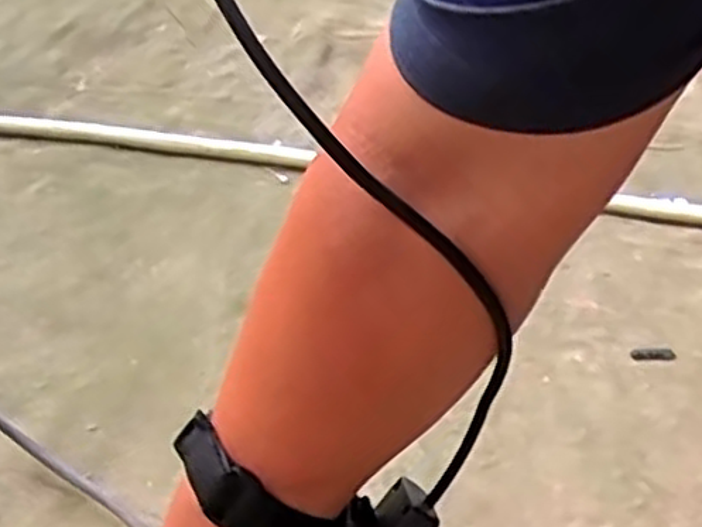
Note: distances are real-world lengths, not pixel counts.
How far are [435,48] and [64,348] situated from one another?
0.590m

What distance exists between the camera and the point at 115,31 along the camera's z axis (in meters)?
1.569

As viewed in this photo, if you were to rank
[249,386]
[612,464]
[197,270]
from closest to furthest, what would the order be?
[249,386] → [612,464] → [197,270]

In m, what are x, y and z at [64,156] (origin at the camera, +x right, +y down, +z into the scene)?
(-0.340, -0.125, 1.112)

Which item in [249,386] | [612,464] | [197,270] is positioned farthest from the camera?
[197,270]

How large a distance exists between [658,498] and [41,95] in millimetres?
986

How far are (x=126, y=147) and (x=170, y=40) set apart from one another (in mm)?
449

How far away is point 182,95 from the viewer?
132.0 centimetres

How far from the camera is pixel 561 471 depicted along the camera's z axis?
2.173 ft

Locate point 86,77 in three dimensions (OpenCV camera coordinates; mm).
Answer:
(-381, -267, 1366)

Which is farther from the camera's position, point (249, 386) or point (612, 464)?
point (612, 464)

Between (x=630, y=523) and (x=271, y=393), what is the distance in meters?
0.391

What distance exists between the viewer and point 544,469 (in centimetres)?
66.0

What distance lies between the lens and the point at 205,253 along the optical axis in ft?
2.994

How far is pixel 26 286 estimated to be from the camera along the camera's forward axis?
33.44 inches

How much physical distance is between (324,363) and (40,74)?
46.07 inches

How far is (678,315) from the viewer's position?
2.765 ft

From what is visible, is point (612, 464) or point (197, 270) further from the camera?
point (197, 270)

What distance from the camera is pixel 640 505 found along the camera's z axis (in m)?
0.636

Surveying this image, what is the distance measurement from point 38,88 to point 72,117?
3.90 inches

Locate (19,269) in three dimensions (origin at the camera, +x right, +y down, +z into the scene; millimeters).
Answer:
(-311, 7, 870)

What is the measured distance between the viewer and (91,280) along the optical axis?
855mm
